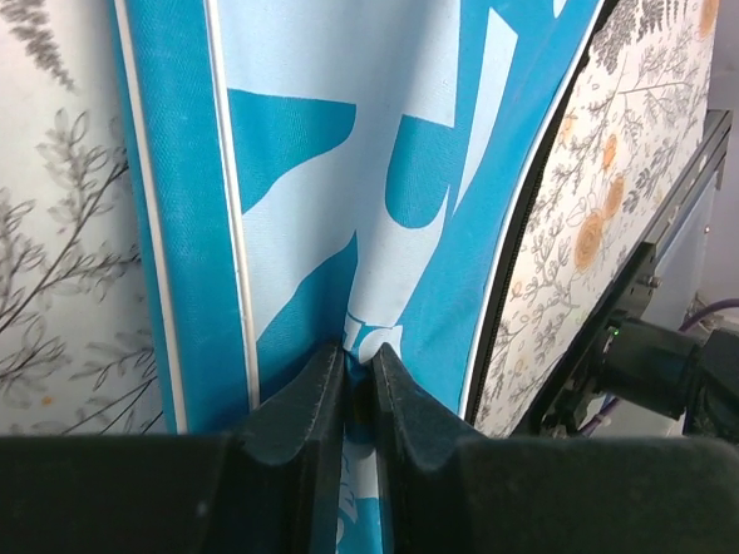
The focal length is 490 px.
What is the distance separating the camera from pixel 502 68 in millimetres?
155

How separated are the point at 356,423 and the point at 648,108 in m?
0.32

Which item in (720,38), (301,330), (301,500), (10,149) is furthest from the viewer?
(720,38)

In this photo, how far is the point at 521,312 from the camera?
0.893 ft

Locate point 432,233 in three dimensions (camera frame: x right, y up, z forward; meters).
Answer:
(0.019, 0.013, 0.152)

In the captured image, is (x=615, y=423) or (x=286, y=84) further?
(x=615, y=423)

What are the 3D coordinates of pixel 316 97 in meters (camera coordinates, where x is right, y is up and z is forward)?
(-0.014, 0.048, 0.131)

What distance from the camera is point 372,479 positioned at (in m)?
0.14

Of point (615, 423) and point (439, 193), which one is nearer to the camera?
point (439, 193)

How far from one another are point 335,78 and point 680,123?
374 mm

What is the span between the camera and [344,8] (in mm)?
129

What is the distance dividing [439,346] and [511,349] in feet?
0.38

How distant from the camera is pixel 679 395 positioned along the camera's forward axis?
332 millimetres

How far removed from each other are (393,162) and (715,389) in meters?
0.29

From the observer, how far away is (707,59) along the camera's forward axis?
400 millimetres

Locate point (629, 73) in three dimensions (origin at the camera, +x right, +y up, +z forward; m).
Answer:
(0.155, 0.121, 0.296)

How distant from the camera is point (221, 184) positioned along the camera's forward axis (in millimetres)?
112

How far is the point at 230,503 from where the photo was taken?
1.56 inches

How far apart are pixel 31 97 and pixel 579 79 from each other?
0.24 metres

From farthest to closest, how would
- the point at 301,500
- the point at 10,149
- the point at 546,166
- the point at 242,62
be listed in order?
the point at 546,166 > the point at 242,62 > the point at 10,149 > the point at 301,500

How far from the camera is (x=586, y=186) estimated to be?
0.29 m

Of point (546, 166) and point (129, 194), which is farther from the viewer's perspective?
point (546, 166)
